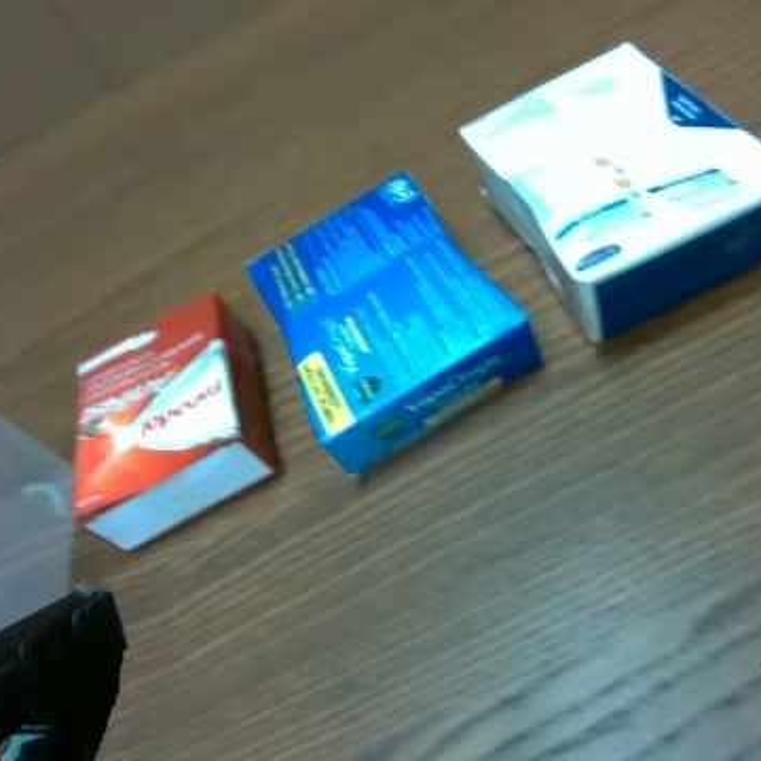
Looking at the picture, would you say the white box seen at x=639, y=189 is left or right of the red box seen at x=174, y=447?
Answer:
right
With respect to the blue box seen at x=409, y=335, is the red box seen at x=174, y=447 on the right or the left as seen in the photo?
Answer:
left
If the robot picked up the white box seen at x=639, y=189, which way would it have to carry it in the image to reach the blue box seen at x=409, y=335, down or up?
Answer:
down
Ignoring left and right, is the red box seen at x=174, y=447 up or down from the white box seen at x=639, y=189 in the picture?
Answer:
down
